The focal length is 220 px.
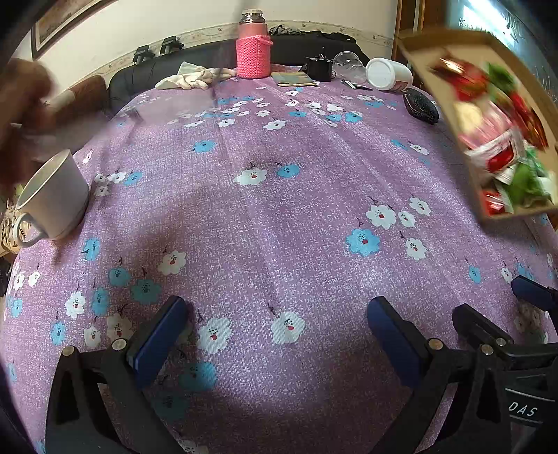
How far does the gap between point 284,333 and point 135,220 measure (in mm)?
144

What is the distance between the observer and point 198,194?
0.542ft

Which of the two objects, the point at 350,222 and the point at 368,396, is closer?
the point at 368,396

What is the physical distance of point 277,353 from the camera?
9.7 cm

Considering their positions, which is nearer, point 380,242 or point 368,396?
point 368,396

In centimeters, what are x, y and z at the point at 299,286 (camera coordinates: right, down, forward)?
(1.3, 3.0, 12.0)

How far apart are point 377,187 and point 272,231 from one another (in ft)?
0.331

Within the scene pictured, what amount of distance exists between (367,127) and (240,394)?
0.947ft

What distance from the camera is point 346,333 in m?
0.102

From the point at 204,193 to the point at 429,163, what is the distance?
0.814ft

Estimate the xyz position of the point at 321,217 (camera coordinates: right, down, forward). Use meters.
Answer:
(0.031, -0.012, 0.150)

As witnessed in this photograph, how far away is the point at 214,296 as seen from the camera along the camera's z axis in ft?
0.379

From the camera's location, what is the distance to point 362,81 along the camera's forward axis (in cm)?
39.2

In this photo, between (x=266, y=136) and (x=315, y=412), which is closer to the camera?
(x=315, y=412)

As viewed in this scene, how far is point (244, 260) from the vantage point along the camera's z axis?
130 millimetres

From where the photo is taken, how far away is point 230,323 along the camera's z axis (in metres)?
0.107

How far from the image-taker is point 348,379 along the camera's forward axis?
0.286 feet

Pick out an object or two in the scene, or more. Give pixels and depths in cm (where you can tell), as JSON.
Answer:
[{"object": "pink knit-covered flask", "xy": [253, 52], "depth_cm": 34.6}, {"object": "tipped white jar", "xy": [389, 73], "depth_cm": 32.8}, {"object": "white cloth", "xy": [195, 79], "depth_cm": 35.9}, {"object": "tray", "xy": [464, 147]}, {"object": "white mug", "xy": [52, 206]}, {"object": "purple flowered tablecloth", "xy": [264, 217], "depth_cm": 15.0}]
